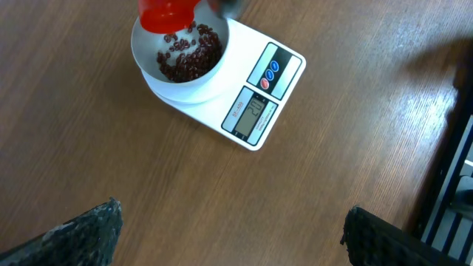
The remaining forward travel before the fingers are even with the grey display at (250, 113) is 0.241 meters.
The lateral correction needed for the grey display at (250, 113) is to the right.
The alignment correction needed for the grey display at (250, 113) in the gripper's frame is 0.020 meters right and 0.049 meters down.
